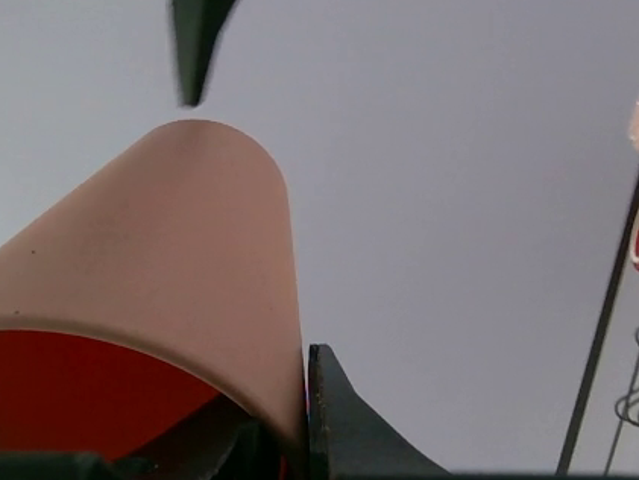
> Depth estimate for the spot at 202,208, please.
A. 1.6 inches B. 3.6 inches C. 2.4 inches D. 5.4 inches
D
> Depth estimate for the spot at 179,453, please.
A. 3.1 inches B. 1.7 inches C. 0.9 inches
A
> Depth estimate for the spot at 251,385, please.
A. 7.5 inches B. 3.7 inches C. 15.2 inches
B
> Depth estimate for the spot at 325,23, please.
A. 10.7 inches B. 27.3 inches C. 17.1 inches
B
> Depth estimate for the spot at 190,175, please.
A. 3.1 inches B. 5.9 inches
B
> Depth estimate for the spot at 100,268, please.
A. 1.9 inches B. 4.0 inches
B
